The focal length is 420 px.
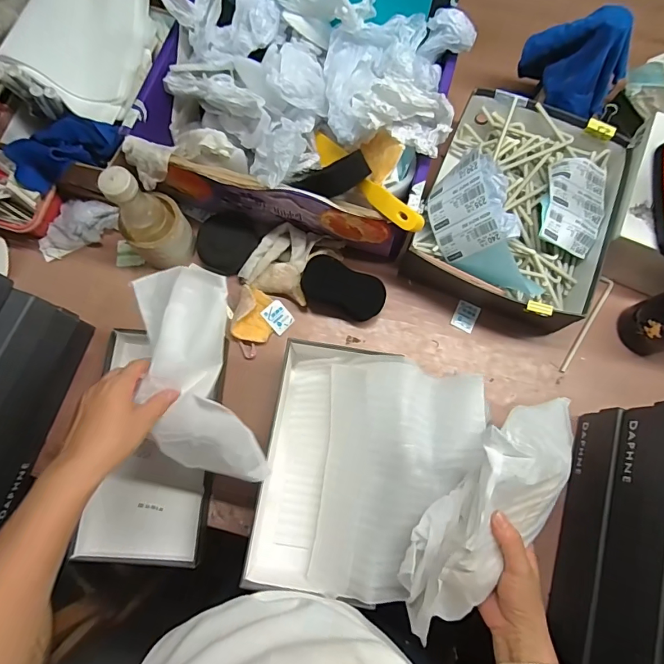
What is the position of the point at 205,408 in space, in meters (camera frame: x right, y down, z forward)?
(-0.135, 0.083, 0.460)

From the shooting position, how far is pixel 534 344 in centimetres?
64.6

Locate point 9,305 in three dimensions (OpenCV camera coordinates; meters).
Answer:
(-0.348, -0.029, 0.466)

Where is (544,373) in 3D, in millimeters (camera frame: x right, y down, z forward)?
(322, 63, 634)

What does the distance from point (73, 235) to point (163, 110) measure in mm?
237

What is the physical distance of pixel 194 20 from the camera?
0.579m

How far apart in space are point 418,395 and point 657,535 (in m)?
0.272

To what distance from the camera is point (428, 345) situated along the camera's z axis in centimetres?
64.3

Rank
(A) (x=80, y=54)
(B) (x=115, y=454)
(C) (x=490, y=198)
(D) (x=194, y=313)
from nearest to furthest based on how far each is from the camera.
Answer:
1. (B) (x=115, y=454)
2. (D) (x=194, y=313)
3. (C) (x=490, y=198)
4. (A) (x=80, y=54)

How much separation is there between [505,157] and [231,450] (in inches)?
23.51

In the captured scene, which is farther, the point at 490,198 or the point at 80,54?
the point at 80,54

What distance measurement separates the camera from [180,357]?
18.59 inches

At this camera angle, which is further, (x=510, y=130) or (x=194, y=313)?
(x=510, y=130)

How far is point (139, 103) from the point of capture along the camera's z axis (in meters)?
0.576

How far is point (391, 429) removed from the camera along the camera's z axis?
0.512m

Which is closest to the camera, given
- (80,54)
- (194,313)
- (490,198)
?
(194,313)

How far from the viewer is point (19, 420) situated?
0.516 m

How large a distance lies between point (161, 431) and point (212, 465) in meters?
0.073

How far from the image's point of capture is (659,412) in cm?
45.9

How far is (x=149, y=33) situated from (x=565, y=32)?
617 mm

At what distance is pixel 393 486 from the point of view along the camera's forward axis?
49.1 cm

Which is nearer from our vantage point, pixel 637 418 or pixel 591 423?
pixel 637 418

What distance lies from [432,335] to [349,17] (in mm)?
435
